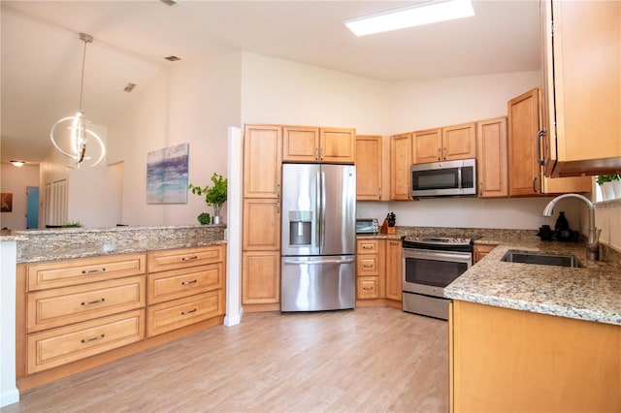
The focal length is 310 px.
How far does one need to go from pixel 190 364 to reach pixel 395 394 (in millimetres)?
1500

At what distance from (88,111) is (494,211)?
7.00 metres

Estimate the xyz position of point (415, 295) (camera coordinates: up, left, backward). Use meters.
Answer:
(-1.01, -1.19, -3.56)

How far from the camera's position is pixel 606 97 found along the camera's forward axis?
84cm

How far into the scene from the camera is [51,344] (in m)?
2.10

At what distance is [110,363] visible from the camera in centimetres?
240

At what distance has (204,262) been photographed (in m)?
3.08

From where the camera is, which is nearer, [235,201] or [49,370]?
[49,370]

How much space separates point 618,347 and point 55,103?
24.0 ft

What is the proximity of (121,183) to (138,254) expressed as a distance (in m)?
5.05

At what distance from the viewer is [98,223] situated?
6555mm

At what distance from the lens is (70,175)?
6254 mm

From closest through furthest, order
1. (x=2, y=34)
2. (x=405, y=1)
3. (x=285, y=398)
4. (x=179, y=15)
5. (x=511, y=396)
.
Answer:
1. (x=511, y=396)
2. (x=285, y=398)
3. (x=405, y=1)
4. (x=179, y=15)
5. (x=2, y=34)

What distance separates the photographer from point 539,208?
3.50 metres

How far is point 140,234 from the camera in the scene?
9.93 feet

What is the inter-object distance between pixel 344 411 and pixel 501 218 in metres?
2.99

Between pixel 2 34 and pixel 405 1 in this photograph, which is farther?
pixel 2 34

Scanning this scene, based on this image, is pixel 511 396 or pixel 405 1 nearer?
pixel 511 396

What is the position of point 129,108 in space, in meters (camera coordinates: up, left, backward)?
(1.87, 3.44, -5.96)

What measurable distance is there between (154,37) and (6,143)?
218 inches

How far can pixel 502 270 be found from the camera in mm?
1462

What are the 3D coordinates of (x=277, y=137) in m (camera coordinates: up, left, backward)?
(0.79, 0.37, -3.60)

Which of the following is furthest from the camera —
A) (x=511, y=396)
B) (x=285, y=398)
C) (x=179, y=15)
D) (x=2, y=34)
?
(x=2, y=34)
